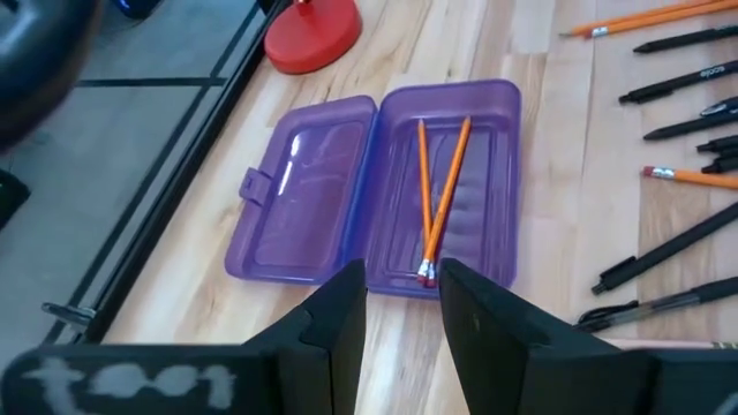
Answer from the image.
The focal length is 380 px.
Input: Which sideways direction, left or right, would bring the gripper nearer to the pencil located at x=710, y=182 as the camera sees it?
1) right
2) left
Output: 1
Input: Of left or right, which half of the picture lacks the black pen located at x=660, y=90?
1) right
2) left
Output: 2
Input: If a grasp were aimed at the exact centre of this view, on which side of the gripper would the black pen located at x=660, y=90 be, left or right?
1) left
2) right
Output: 2
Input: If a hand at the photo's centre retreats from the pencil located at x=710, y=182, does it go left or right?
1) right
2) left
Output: 2
